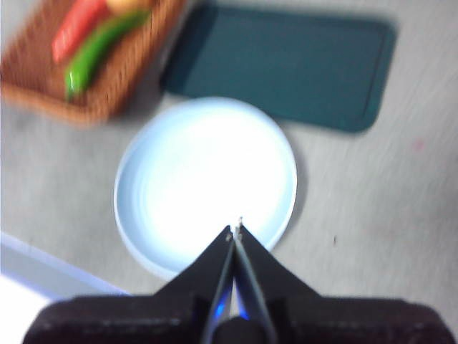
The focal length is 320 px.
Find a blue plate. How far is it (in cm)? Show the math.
Pixel: (208, 180)
Edges: (115, 209), (293, 156)
Size in pixels = √((293 − 115)² + (209 − 156)²) = 186 px
Real size ≈ 20.1 cm
Distance from the camera = focal length × real size / size in pixels = 320 × 20.1 / 186 = 34.6 cm
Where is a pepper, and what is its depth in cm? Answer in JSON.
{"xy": [96, 50], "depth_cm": 41.3}
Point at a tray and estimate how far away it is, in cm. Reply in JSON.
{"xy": [286, 64], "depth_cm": 39.0}
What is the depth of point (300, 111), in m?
0.367
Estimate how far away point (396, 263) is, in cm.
30.1
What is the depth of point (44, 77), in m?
0.445
